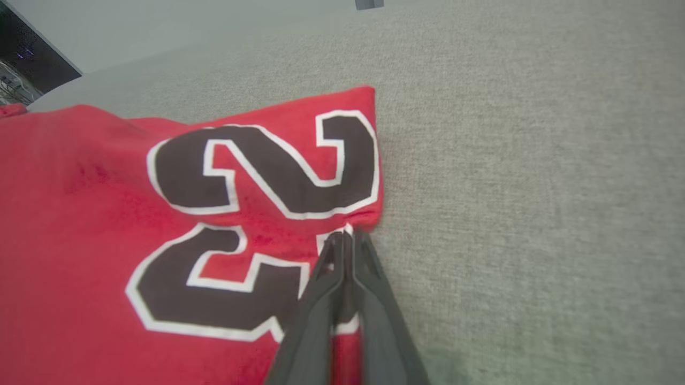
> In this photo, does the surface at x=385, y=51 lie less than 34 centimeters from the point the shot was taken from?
yes
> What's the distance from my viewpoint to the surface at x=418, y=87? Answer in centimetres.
Somewhere near 14.0 centimeters.
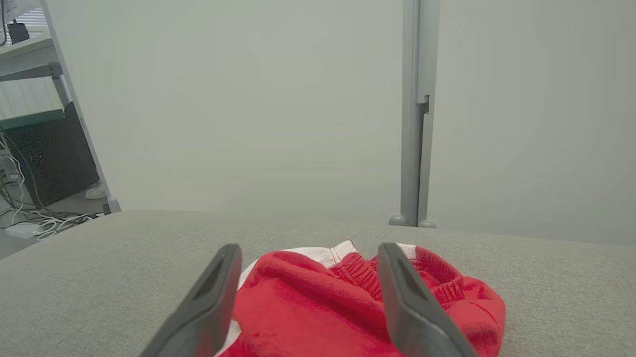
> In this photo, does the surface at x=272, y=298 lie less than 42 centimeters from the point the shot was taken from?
yes
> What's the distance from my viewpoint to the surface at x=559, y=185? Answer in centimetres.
Somewhere near 63.6 centimeters.
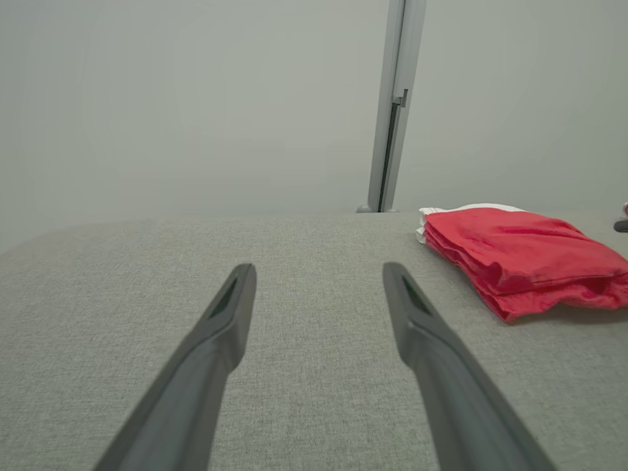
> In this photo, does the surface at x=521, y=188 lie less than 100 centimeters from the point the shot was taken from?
yes
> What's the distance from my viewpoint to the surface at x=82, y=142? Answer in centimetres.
Somewhere near 68.0 centimeters.
